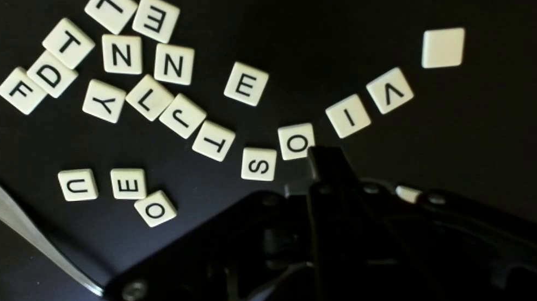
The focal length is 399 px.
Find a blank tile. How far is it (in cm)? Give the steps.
Pixel: (443, 48)
Edges: (422, 49), (463, 46)
Span in pixels = sqrt((463 - 422)^2 + (49 - 46)^2) = 41 px
Real span ≈ 2.1 cm
Depth = focal length * real span / span in pixels = 399 * 2.1 / 41 = 20.4 cm
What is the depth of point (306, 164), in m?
0.23
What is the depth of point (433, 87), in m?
0.21
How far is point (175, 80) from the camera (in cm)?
20.7
